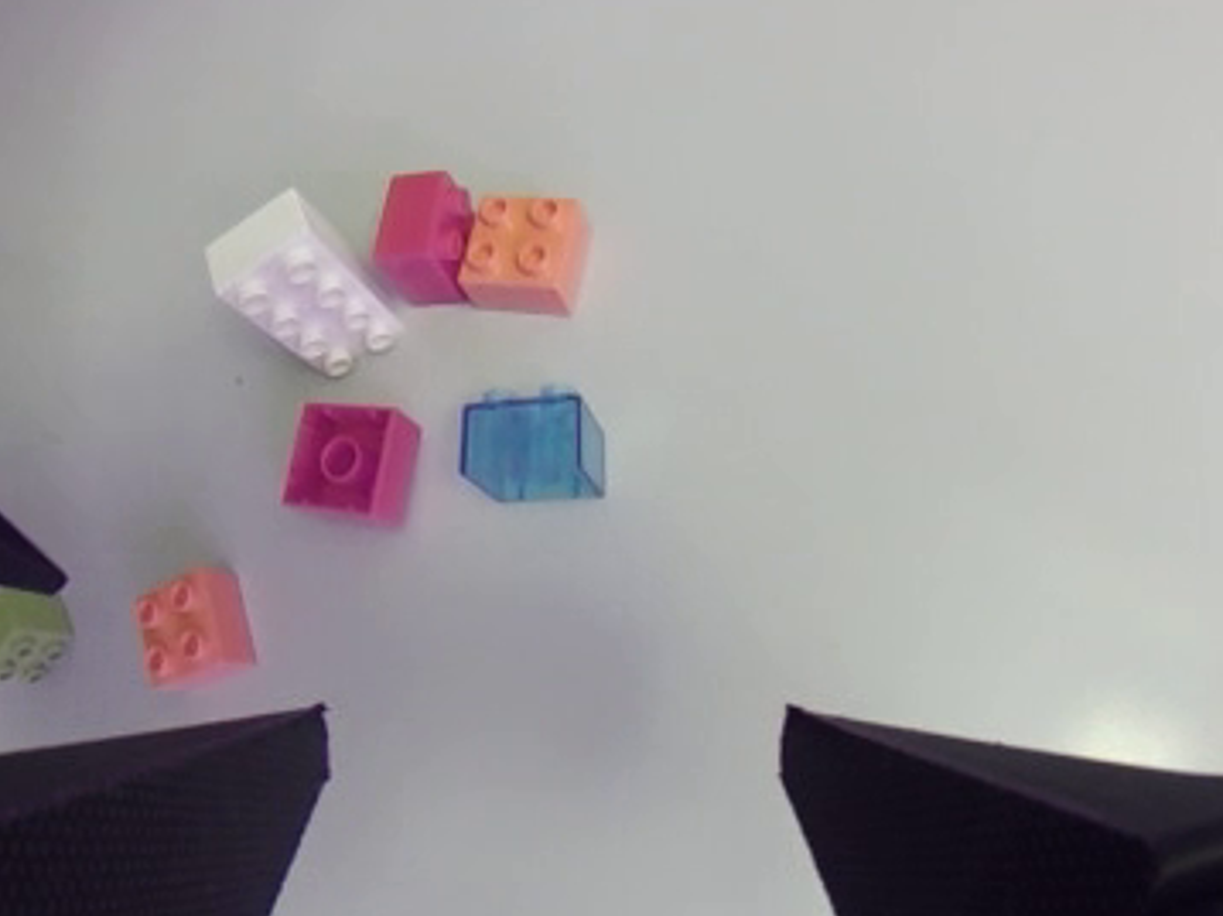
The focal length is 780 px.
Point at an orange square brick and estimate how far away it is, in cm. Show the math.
Location: (520, 264)
Endpoints: (466, 256), (582, 256)
Span in the image = 582 - 466 = 116 px
Physical span ≈ 3.4 cm
Distance from the camera = focal length × physical span / span in the image = 780 × 3.4 / 116 = 22.9 cm
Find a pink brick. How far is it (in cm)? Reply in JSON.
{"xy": [425, 227], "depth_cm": 21.0}
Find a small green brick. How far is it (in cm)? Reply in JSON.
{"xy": [22, 634], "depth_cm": 23.0}
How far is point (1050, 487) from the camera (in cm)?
18.4
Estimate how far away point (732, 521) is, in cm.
20.5
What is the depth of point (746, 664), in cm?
19.6
